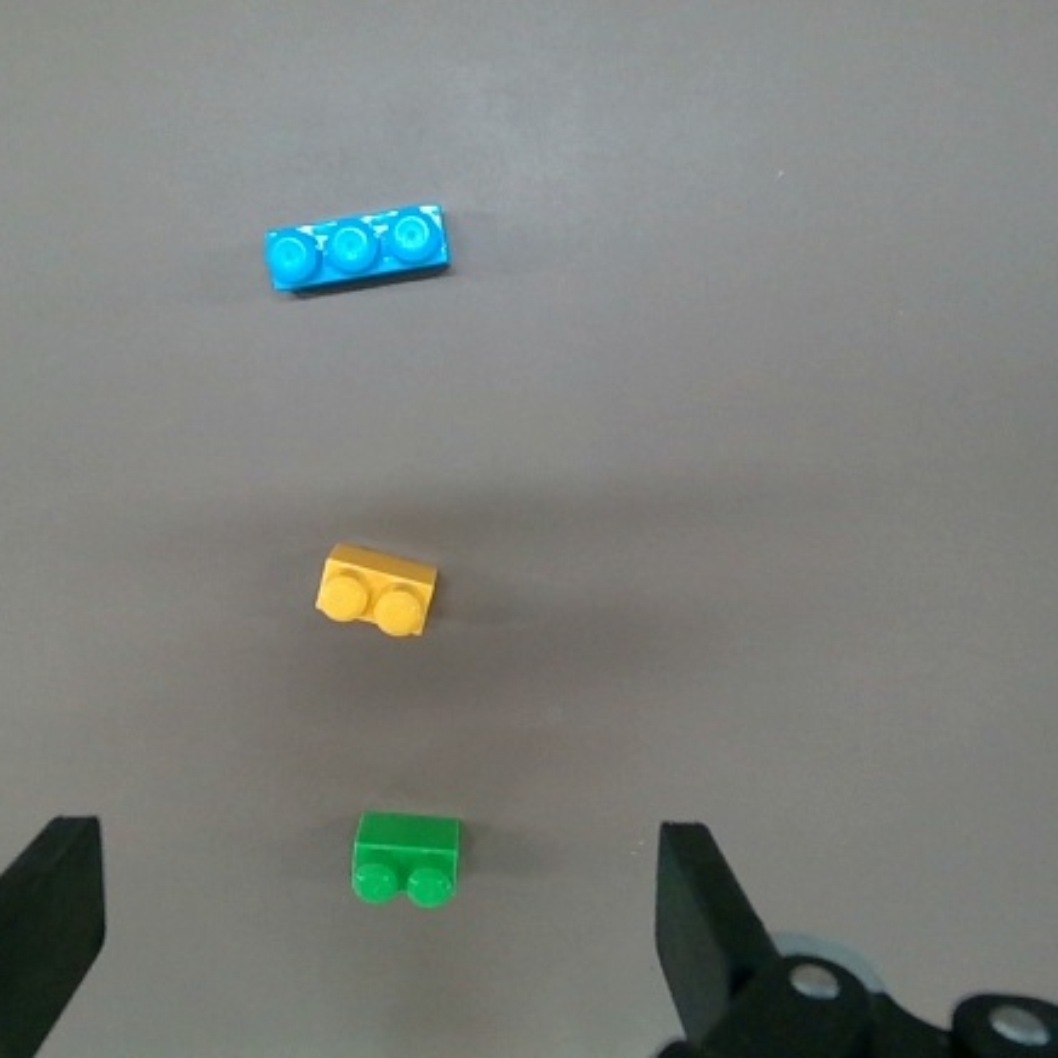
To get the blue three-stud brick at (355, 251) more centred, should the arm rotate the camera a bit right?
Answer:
No.
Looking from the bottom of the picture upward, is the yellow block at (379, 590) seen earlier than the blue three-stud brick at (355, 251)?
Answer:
Yes.
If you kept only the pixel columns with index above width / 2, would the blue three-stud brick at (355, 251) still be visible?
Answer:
No.
